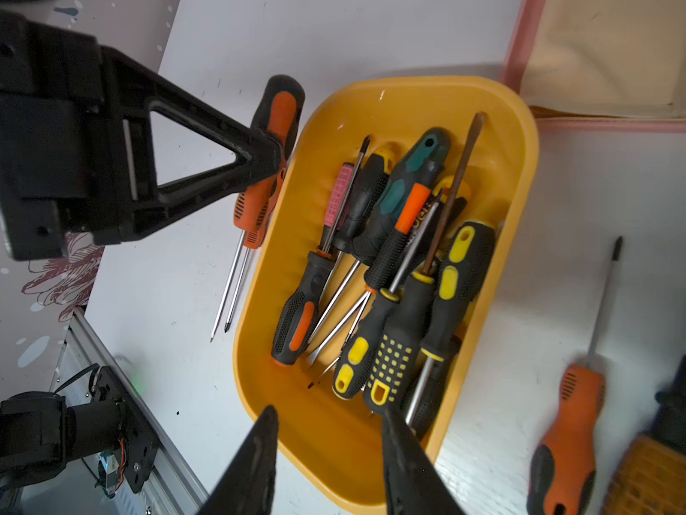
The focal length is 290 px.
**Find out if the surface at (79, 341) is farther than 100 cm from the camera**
no

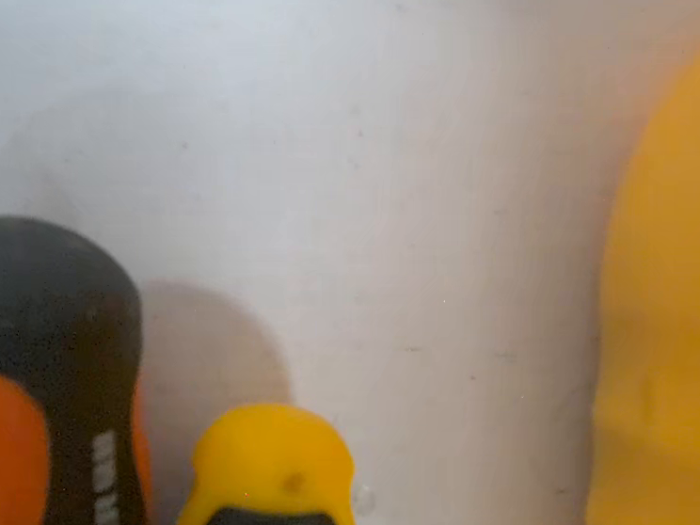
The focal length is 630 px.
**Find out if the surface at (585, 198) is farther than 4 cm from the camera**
yes

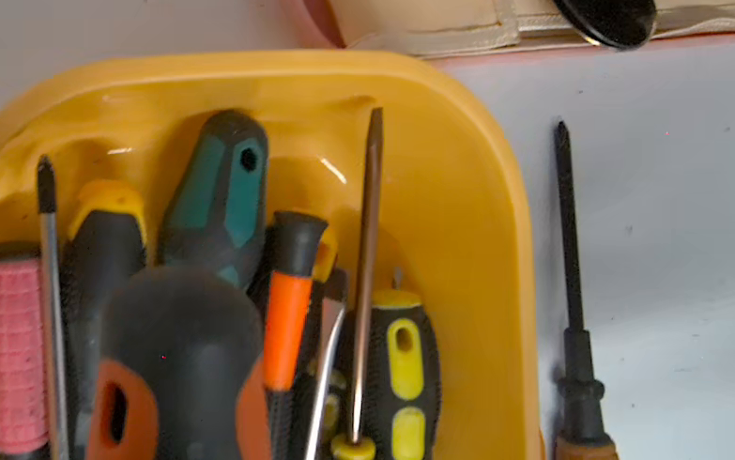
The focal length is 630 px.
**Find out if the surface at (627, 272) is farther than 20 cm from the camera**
yes

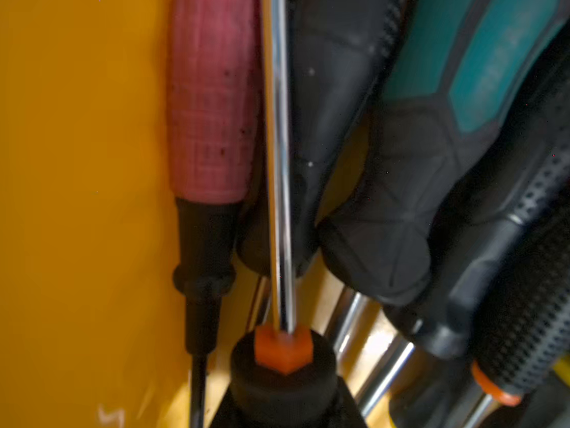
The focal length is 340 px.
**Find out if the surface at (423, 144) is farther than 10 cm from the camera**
no

